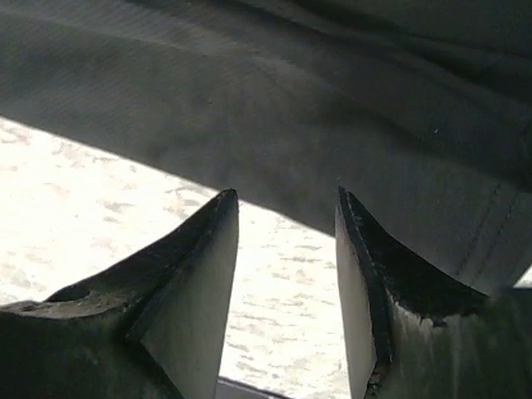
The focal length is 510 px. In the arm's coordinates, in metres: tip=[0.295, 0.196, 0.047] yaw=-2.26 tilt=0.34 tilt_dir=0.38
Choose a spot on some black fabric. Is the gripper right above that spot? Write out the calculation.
Black fabric: at (444, 27)
Spot straight below the gripper: (316, 133)
Gap right in the picture ≈ 0.035 m
Gap up in the picture ≈ 0.046 m
Picture right, in the arm's axes = (cos(yaw), sin(yaw)) = (cos(-2.26), sin(-2.26)) = (-0.636, -0.772)
Picture up, in the arm's axes = (-sin(yaw), cos(yaw)) = (0.772, -0.636)
Move = gap right * picture right + gap up * picture up = 0.035 * (-0.636, -0.772) + 0.046 * (0.772, -0.636) = (0.013, -0.056) m
New position = tip + move = (0.295, 0.196) + (0.013, -0.056) = (0.308, 0.140) m
Distance to move = sqrt(0.013^2 + (-0.056)^2) = 0.057 m
Lined up (within 0.02 m)? 0.057 >= 0.02, so no
